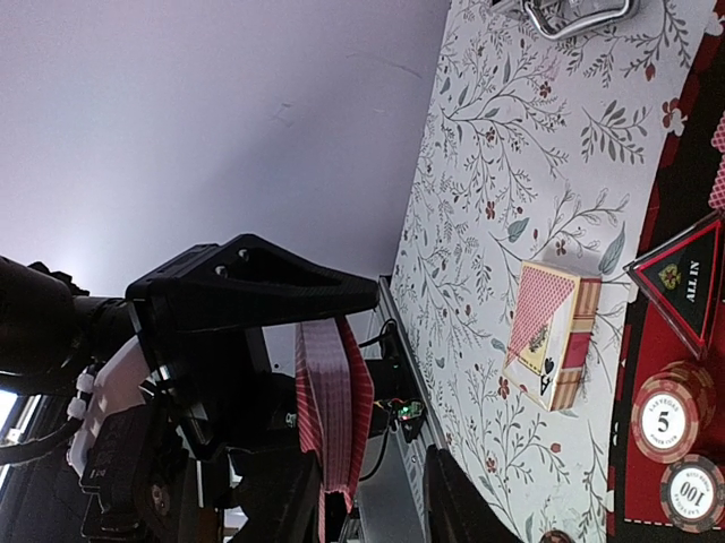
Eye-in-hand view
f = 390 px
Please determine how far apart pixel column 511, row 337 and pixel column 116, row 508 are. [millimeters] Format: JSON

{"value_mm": 266}

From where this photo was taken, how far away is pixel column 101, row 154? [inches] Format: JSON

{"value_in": 20.6}

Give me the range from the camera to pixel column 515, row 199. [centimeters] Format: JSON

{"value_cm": 30.9}

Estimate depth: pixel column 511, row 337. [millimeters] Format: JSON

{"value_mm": 274}

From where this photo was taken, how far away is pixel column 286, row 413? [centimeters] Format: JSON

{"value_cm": 19.3}

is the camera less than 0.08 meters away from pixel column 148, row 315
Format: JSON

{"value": false}

